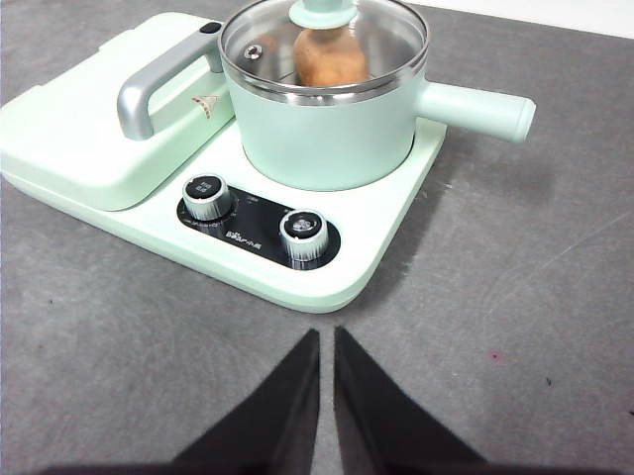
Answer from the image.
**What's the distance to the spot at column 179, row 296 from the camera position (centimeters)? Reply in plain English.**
36.2 centimeters from the camera.

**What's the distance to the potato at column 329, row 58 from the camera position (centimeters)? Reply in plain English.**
33.5 centimeters from the camera.

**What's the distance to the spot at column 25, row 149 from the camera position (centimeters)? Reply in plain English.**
35.4 centimeters from the camera.

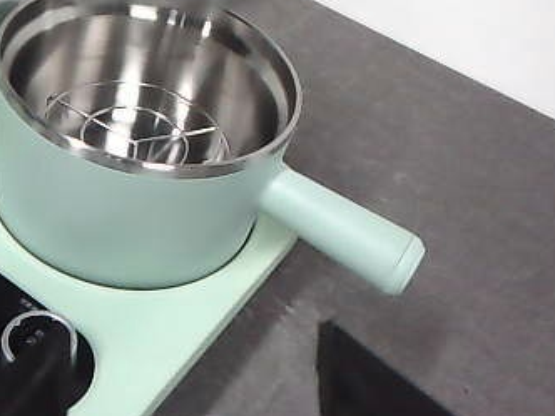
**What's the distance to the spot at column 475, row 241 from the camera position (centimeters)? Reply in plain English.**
57.3 centimeters from the camera.

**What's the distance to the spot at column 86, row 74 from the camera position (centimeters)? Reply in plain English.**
41.7 centimeters from the camera.

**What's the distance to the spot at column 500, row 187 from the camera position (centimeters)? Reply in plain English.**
62.8 centimeters from the camera.

